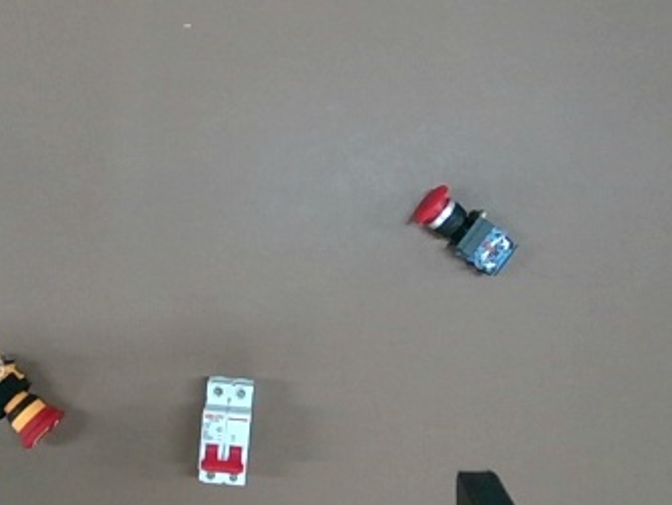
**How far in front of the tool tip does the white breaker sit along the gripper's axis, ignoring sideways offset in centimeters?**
Around 40.2 centimetres

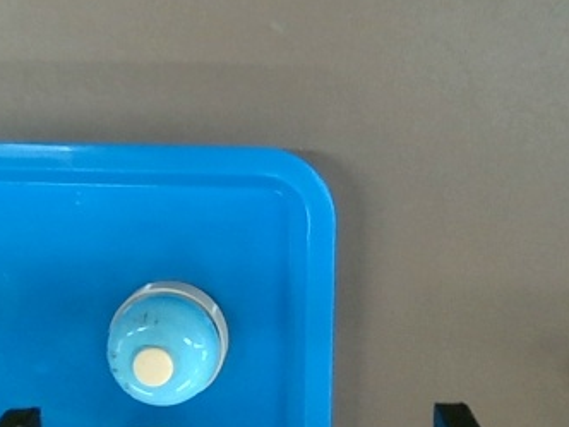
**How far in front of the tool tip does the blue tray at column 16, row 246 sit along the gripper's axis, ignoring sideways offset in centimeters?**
Around 21.0 centimetres

